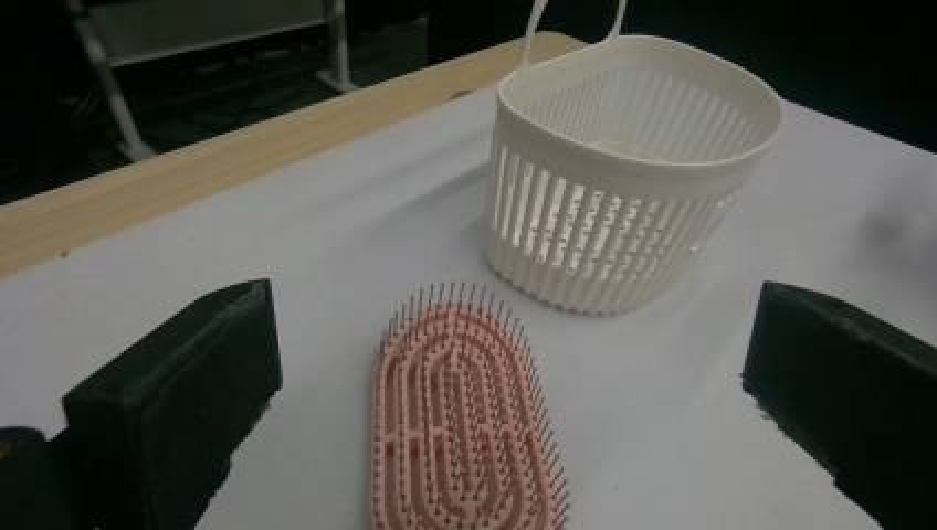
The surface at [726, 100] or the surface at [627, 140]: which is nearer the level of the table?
The surface at [627, 140].
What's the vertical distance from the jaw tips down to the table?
Around 114 mm.
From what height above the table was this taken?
Around 199 mm.
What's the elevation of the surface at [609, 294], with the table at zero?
Around 22 mm.
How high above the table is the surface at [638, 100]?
Around 66 mm.
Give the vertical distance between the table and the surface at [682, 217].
Around 74 mm.
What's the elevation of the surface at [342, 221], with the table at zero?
Around 0 mm.
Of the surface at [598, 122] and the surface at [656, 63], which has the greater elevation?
The surface at [656, 63].
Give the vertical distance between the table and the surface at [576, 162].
Around 93 mm.
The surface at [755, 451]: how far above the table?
Around 0 mm.
